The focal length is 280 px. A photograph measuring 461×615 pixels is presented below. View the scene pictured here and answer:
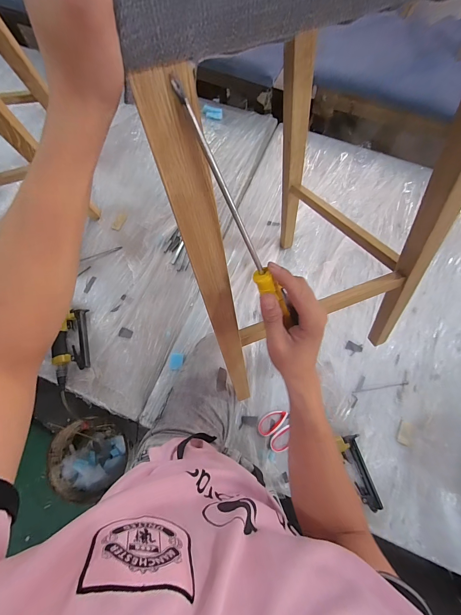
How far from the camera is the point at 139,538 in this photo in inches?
7.81

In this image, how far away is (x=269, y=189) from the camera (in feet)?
3.311

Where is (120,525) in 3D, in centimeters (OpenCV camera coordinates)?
(-8.4, 16.5, 21.4)

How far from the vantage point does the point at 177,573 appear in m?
0.179

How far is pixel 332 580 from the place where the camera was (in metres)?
0.228

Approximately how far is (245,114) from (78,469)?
1.504 m

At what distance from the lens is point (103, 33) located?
0.147 metres

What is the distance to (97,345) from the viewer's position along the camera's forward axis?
85.2cm

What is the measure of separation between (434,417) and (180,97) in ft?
3.179

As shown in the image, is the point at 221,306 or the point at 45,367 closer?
the point at 221,306

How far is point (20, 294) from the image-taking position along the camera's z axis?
0.773 feet

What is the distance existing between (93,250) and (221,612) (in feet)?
3.227

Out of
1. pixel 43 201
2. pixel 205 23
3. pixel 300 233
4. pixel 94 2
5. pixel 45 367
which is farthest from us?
pixel 300 233

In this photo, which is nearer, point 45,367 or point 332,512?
point 332,512

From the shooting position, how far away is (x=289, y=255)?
950 millimetres

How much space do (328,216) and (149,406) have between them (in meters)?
0.697

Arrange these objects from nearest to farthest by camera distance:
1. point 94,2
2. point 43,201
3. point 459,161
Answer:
1. point 94,2
2. point 43,201
3. point 459,161

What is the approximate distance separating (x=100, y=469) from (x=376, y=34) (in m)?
1.809

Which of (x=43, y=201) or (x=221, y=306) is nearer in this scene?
(x=43, y=201)

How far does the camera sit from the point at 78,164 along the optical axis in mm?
205

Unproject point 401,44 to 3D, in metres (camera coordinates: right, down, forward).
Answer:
(0.550, -0.843, 0.907)

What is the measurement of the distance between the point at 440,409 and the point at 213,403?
25.98 inches

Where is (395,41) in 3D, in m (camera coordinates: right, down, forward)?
(0.536, -0.866, 0.918)
